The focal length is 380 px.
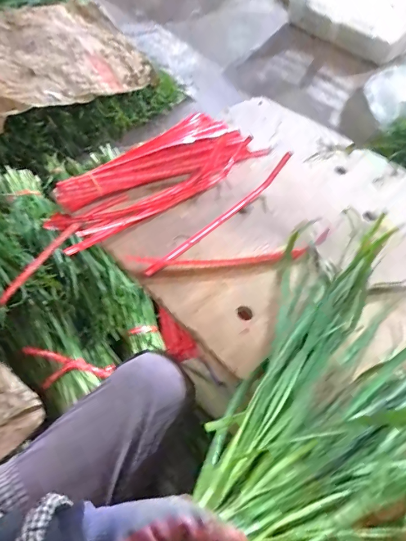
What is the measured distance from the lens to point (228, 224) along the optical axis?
1.916ft

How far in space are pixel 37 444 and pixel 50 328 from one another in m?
0.34

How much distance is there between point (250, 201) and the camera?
0.61 meters

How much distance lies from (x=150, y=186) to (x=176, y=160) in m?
0.07

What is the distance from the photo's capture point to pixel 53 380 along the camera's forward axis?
2.279 ft

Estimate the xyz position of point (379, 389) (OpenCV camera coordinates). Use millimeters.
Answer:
(193, 130, 415)

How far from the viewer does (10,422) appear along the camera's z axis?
623mm

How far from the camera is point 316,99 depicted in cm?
163.4

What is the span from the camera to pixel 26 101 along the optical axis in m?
0.97

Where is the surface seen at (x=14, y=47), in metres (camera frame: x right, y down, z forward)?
(-0.570, -0.676, 1.151)

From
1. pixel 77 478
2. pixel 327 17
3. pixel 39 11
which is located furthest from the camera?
pixel 327 17

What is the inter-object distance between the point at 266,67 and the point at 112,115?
76.4cm

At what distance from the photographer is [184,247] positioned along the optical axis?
0.54 meters

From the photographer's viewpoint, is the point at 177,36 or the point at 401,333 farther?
the point at 177,36

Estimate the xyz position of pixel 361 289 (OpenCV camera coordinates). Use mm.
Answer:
(189, 23, 455)

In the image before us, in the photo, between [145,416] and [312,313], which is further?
[312,313]

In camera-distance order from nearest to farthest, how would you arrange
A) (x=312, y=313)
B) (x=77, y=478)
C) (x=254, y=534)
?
(x=254, y=534) → (x=77, y=478) → (x=312, y=313)

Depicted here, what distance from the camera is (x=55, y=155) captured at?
1.09 m

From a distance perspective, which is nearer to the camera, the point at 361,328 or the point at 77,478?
the point at 77,478

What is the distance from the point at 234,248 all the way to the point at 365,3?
166.5 centimetres

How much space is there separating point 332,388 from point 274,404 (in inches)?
3.33

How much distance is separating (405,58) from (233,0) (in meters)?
1.20

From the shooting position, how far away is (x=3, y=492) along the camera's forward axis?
372 mm
